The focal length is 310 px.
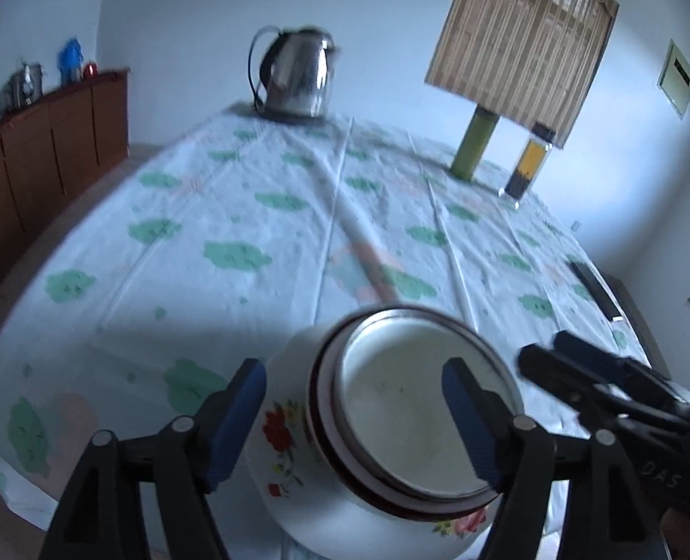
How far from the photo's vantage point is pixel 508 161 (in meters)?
1.883

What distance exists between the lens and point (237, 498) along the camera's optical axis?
0.144 m

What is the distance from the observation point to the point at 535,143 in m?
0.545

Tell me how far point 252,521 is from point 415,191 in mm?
520

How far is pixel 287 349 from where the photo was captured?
18.5 centimetres

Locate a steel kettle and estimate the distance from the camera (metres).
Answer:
[297,77], 0.581 metres

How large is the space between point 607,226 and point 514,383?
3123 millimetres

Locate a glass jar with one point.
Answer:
[528,166]

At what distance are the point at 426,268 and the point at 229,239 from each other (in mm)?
231

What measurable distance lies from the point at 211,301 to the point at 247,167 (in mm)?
272

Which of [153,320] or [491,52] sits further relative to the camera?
[491,52]

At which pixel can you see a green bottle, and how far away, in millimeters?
[476, 144], 600 millimeters

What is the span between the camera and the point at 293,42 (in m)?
0.529

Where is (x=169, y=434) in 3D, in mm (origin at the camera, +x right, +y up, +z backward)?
(-51, -44, -68)

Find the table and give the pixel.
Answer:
(262, 223)

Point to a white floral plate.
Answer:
(287, 447)

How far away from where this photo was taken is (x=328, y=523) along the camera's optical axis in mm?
120

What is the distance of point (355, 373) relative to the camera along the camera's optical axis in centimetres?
16.4

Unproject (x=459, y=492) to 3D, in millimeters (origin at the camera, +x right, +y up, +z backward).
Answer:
(47, -88, -97)

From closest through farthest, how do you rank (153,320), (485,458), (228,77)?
(485,458) < (153,320) < (228,77)

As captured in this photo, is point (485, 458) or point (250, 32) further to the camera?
point (250, 32)

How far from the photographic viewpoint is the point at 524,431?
6.5cm
